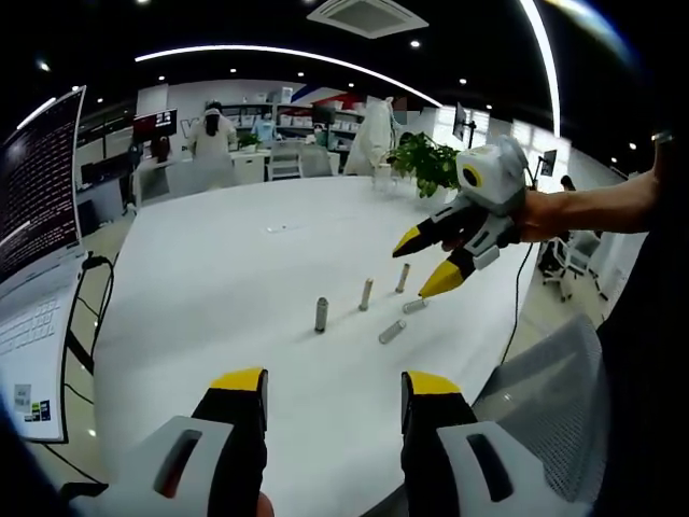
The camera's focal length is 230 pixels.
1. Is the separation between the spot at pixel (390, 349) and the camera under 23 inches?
Yes
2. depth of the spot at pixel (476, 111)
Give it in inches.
It's 157.0 inches away.
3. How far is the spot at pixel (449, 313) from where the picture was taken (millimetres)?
Roughly 375 millimetres from the viewpoint.
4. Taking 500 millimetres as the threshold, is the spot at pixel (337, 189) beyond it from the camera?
Yes
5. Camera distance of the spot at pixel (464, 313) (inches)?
Depth: 14.9 inches.
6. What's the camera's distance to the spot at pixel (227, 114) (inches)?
The spot at pixel (227, 114) sits about 156.2 inches away.
